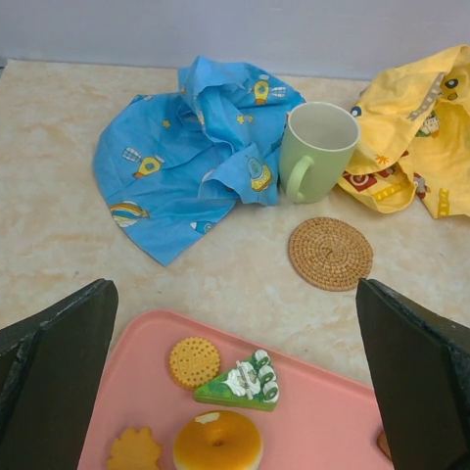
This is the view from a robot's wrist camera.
**Does moving the pale green mug a short way to the right in the image take it farther from the orange donut?
A. yes
B. no**
A.

**Would it be wrong to say the gripper is to the left of the pale green mug in the wrist camera image?
A. no
B. yes**
A.

